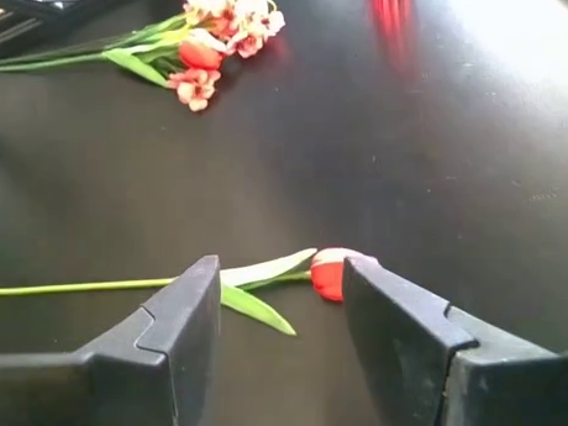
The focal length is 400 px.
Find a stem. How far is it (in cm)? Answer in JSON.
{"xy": [91, 57], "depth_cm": 46.0}
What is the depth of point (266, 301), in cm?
28.7
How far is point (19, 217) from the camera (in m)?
0.389
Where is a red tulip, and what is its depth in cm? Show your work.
Pixel: (327, 259)
Edge pixels: (321, 294), (340, 248)
Size in pixels = √((340 − 321)² + (294 − 248)²) = 50 px
Real size ≈ 3.3 cm
Depth = focal length × real size ÷ size in pixels = 400 × 3.3 ÷ 50 = 26.4 cm
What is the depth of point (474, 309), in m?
0.250
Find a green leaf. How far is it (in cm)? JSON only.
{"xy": [237, 300], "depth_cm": 28.4}
